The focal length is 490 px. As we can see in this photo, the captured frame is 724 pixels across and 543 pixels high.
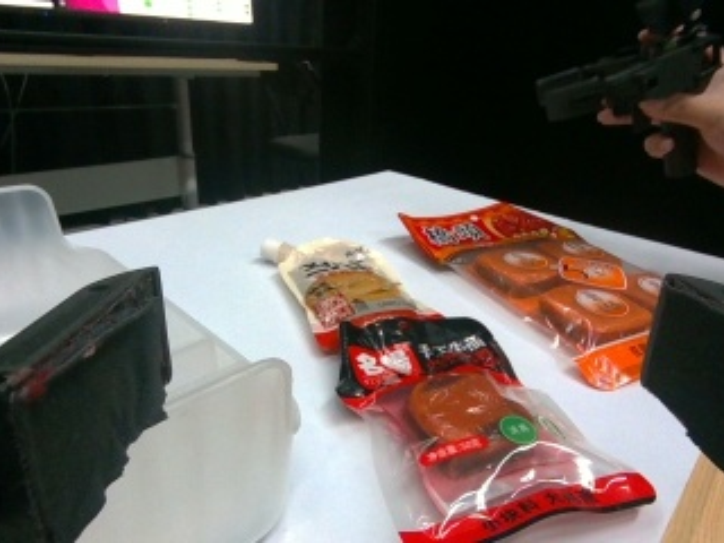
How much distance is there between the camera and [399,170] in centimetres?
161.0

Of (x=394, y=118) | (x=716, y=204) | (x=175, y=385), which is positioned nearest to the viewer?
(x=175, y=385)

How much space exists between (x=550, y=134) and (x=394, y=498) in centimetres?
119.8

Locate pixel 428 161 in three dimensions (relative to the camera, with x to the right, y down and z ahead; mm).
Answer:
(206, -338, 1518)

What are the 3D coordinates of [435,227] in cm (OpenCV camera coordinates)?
(7.4, -4.4, 49.3)

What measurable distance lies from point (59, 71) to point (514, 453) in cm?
126.4

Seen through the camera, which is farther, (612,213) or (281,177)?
(281,177)

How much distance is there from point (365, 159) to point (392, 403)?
1493mm

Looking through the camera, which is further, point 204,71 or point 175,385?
point 204,71

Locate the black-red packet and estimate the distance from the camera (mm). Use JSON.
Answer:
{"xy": [469, 417], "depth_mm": 228}

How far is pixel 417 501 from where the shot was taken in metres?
0.193

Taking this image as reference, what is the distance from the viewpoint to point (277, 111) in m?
2.579

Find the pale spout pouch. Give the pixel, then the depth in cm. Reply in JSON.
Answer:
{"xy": [333, 281], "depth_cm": 36.5}

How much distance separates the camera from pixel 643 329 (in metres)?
0.328

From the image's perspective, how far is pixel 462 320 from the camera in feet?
1.083

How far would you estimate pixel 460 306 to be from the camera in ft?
1.247

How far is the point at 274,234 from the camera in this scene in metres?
0.498

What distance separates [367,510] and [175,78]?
1.793 metres

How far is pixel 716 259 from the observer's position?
19.70 inches
